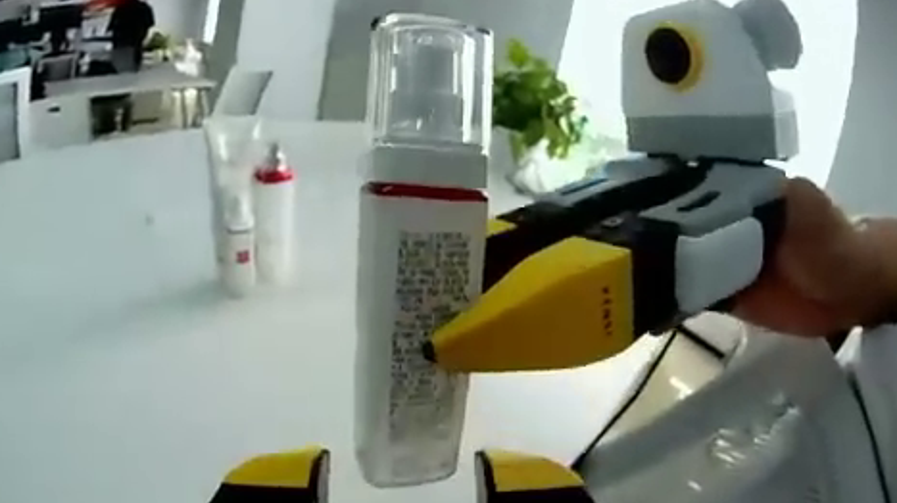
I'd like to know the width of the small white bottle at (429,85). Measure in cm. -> I'd put it at 2.6 centimeters.
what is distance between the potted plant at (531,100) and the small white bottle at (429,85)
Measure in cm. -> Around 102.7 centimeters, point to point.
